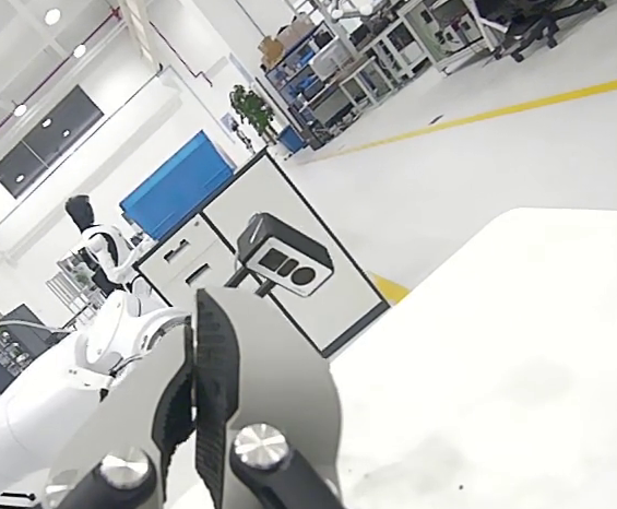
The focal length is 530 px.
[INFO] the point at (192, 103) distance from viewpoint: 244.3 inches
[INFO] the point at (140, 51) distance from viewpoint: 240.0 inches
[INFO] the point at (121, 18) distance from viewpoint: 237.8 inches
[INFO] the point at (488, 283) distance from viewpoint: 23.9 inches
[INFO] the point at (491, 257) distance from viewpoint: 25.6 inches
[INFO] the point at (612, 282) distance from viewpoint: 18.9 inches
